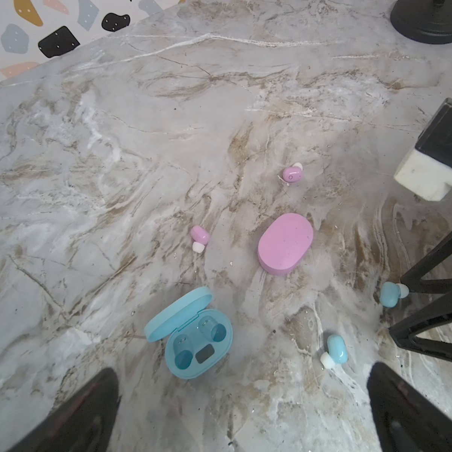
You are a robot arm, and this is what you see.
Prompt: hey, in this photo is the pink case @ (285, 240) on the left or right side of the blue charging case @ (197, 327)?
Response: Right.

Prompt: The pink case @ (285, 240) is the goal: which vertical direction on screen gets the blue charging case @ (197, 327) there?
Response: Up.

